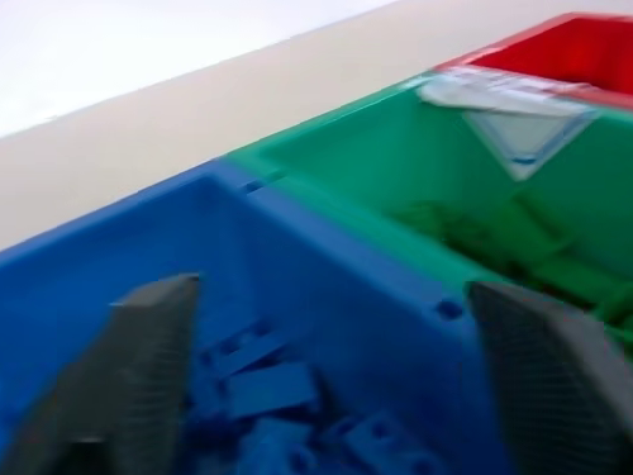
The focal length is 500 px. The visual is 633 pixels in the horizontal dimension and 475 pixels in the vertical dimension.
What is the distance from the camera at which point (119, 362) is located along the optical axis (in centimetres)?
6.4

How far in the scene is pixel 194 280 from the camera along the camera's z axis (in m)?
0.098

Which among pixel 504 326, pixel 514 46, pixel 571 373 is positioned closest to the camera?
pixel 571 373

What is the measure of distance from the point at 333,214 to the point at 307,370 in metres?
0.061

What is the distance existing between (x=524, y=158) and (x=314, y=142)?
98 mm

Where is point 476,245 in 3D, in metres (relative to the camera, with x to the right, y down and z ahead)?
(0.077, 0.004, 0.244)

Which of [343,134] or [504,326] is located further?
[343,134]

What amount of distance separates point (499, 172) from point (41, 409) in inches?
9.01

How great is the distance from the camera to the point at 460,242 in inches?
9.71

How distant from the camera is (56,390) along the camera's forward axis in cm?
6.0

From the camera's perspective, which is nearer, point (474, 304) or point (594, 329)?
point (594, 329)

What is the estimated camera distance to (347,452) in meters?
0.153

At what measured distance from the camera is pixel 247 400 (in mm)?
175

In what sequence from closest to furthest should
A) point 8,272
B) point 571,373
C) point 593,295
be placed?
point 571,373 → point 8,272 → point 593,295

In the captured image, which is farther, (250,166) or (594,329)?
(250,166)

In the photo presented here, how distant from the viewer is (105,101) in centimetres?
57.3

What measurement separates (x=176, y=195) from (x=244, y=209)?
2.6 centimetres

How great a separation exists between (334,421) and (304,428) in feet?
0.047

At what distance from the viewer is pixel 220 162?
194 mm

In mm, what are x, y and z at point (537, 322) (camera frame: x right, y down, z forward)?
(34, 13, 76)

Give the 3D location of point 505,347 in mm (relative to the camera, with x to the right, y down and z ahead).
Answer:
(32, 19, 86)

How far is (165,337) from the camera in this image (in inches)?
2.97

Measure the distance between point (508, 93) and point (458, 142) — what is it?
0.102 feet
